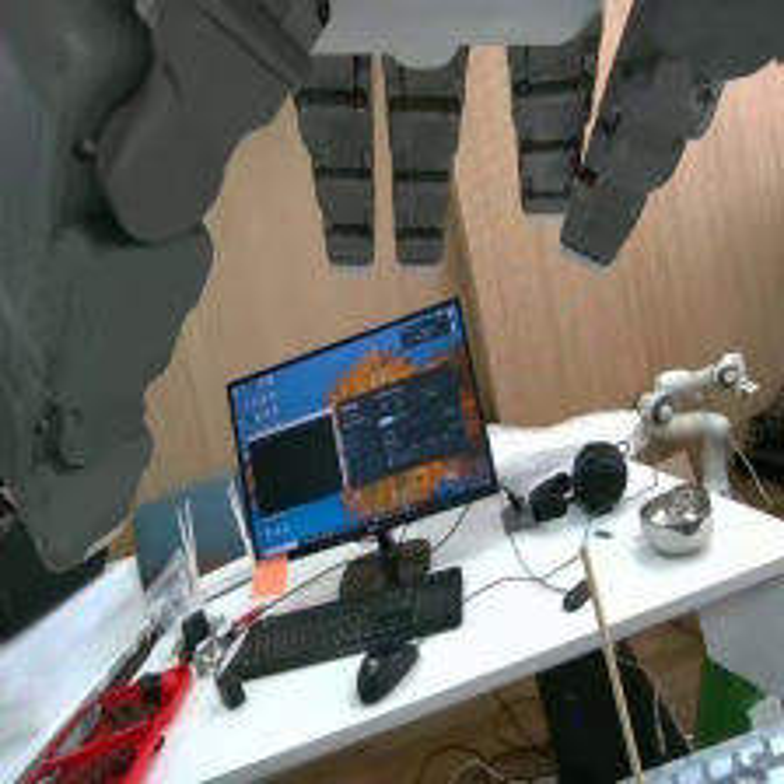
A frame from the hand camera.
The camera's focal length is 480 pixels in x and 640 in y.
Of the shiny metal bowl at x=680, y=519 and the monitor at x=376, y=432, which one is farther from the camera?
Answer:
the monitor
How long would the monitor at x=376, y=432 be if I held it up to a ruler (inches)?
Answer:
21.3 in
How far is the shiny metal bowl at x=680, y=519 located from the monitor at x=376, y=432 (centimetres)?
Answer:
57.4 cm
